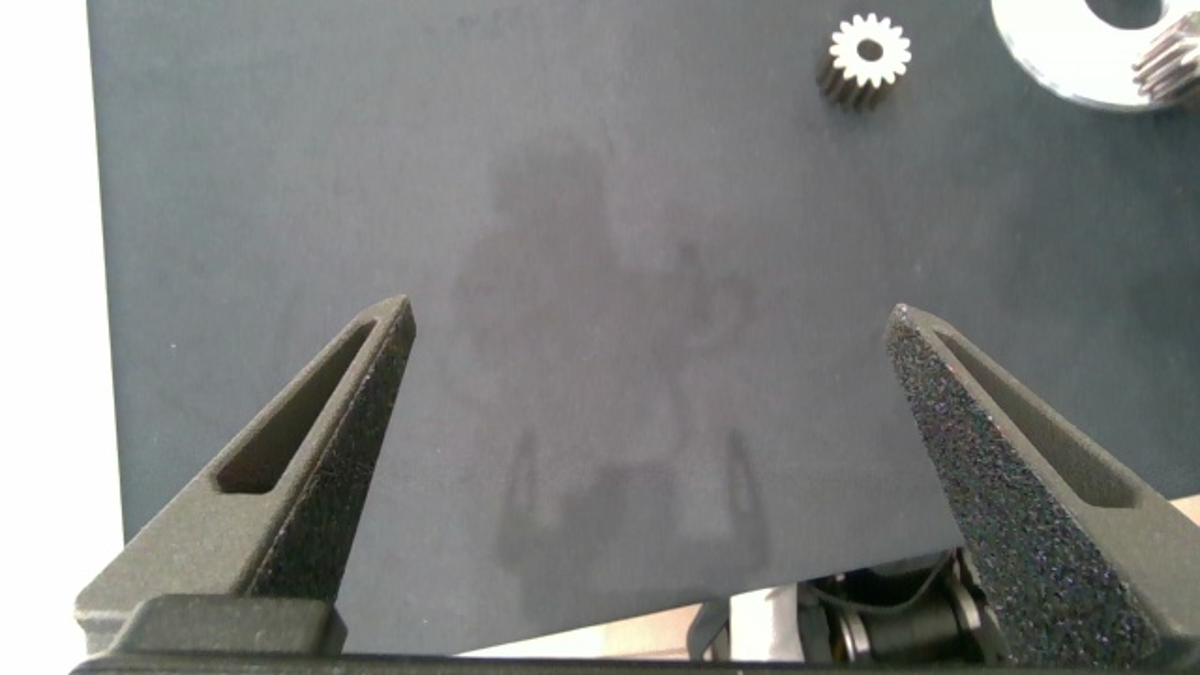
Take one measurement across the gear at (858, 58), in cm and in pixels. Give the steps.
True size ≈ 4.2 cm
Edge pixels: (833, 38), (893, 86)
Size in the image = sqrt((893 - 833)^2 + (86 - 38)^2) = 77 px
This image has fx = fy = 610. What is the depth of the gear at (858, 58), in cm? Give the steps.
Distance from the camera = focal length * true size / size in the image = 610 * 4.2 / 77 = 33.3 cm
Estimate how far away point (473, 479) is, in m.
0.317
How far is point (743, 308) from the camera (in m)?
0.331
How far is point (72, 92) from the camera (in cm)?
36.0
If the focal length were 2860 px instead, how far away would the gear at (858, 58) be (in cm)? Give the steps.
Distance from the camera = focal length * true size / size in the image = 2860 * 4.2 / 77 = 156.0 cm
